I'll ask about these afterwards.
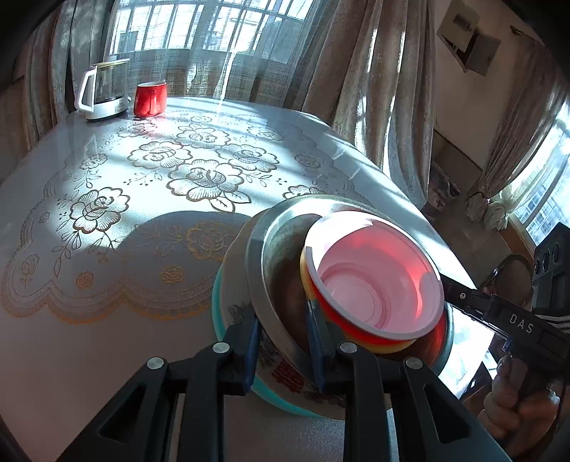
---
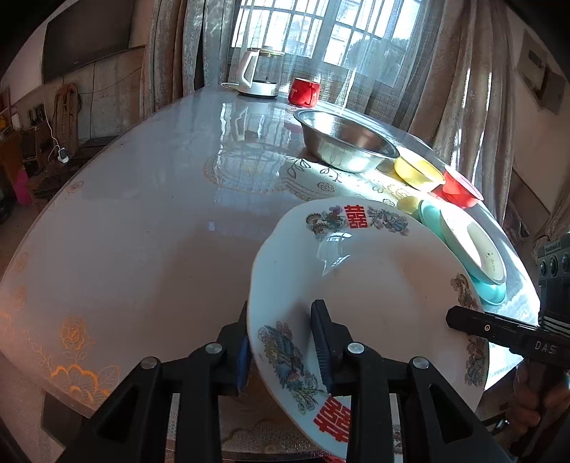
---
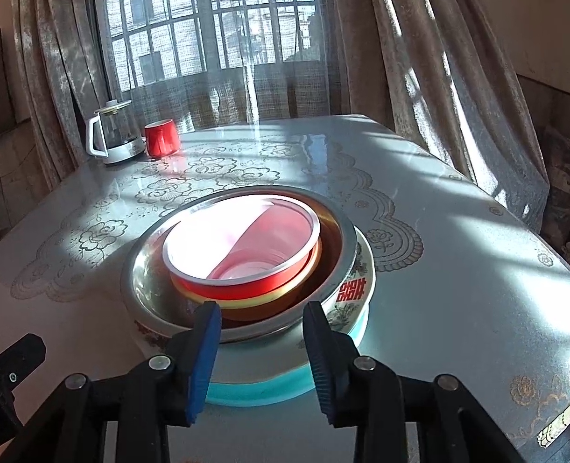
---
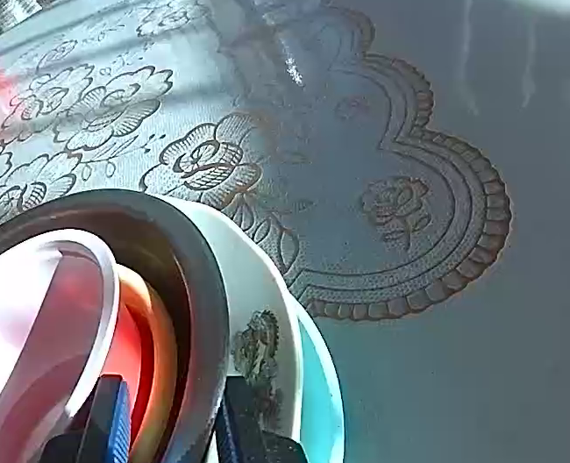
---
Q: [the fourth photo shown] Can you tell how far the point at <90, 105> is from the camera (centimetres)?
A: It's roughly 43.6 centimetres from the lens.
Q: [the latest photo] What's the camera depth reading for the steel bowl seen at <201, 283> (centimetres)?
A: Roughly 13.6 centimetres.
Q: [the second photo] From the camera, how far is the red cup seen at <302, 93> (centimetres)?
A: Estimated at 52.5 centimetres.
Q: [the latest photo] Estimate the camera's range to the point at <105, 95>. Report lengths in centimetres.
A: The depth is 43.8 centimetres.
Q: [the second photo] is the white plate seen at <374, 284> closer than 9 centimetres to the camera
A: No
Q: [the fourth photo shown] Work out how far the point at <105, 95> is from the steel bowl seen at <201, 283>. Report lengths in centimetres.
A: ~35.5 centimetres
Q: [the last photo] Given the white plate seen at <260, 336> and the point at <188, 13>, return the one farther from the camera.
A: The point at <188, 13>, I'd say.
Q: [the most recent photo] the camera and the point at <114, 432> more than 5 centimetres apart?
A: Yes
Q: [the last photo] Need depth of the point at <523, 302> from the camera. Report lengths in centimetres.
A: Maybe 19.2 centimetres.
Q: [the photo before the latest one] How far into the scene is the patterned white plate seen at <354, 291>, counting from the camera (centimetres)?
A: 19.2 centimetres or so.
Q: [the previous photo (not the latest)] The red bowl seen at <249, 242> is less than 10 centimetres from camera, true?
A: No
